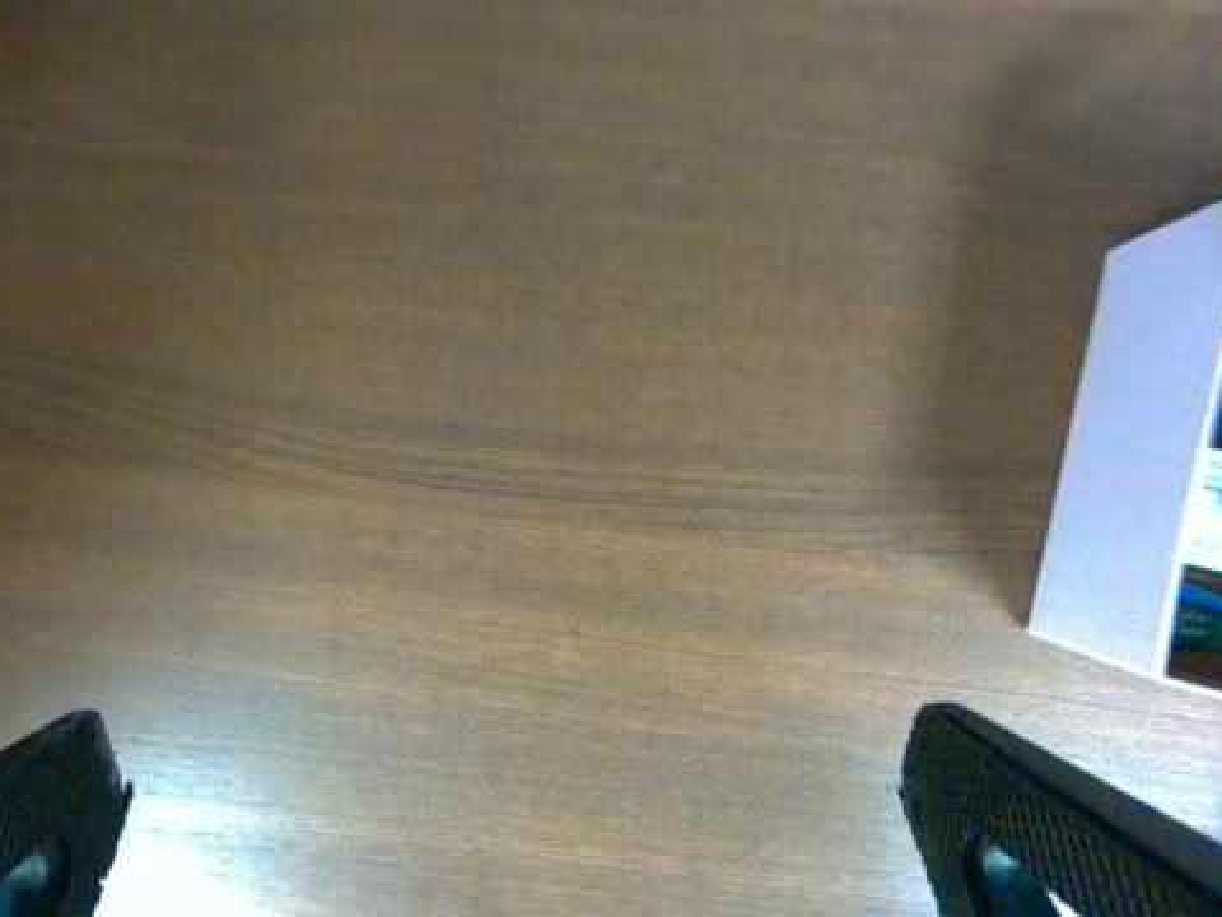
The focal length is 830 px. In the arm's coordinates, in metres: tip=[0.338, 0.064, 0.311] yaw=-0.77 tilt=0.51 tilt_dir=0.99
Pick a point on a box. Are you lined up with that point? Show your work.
Box: at (1190, 304)
Going straight down, the gripper lands at: (586, 554)
Error right in the image ≈ 0.241 m
Error up in the image ≈ 0.109 m
Image right, in the arm's axes = (cos(yaw), sin(yaw)) = (cos(-0.77), sin(-0.77)) = (0.718, -0.696)
Image up, in the arm's axes = (-sin(yaw), cos(yaw)) = (0.696, 0.718)
Move = error right × image right + error up × image up = 0.241 × (0.718, -0.696) + 0.109 × (0.696, 0.718) = (0.249, -0.089) m
Goal = tip + move = (0.338, 0.064) + (0.249, -0.089) = (0.587, -0.025) m
Length of the move = √(0.249² + (-0.089)²) = 0.264 m
Lined up (within 0.02 m)? 0.264 ≥ 0.02, so no
